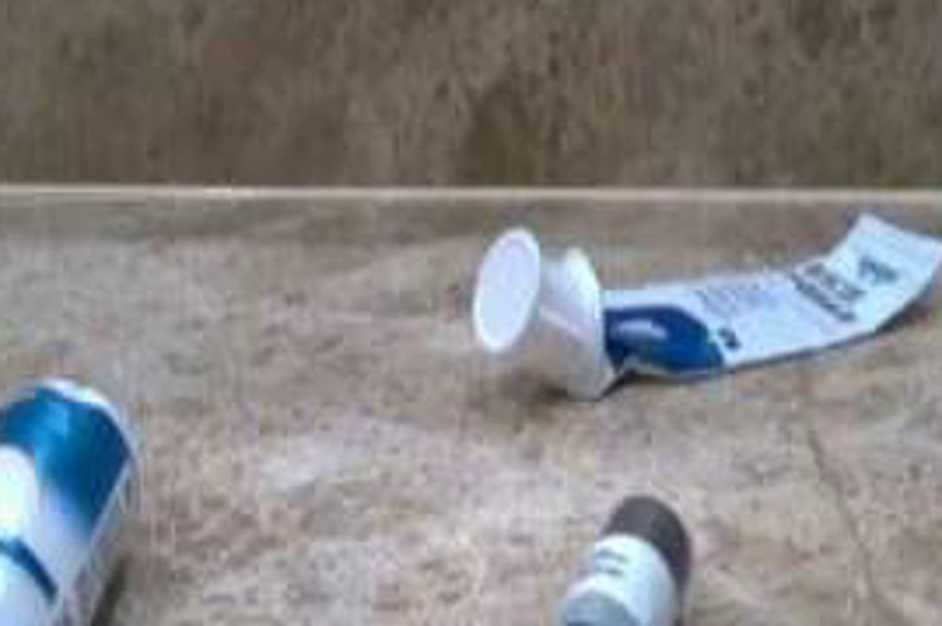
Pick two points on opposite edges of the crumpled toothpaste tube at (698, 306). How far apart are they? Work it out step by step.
Physical size ≈ 14.5 cm
Edge pixels: (470, 318), (925, 296)
Size in the image = √((925 - 470)² + (318 - 296)²) = 456 px
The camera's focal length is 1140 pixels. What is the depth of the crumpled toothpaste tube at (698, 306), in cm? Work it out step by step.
Depth = focal length · physical size / size in the image = 1140 · 14.5 / 456 = 36.2 cm
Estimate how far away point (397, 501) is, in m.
0.302
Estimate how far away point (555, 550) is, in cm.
27.9
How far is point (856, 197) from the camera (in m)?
0.441
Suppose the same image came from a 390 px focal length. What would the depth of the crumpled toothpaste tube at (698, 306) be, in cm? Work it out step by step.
Depth = focal length · physical size / size in the image = 390 · 14.5 / 456 = 12.4 cm
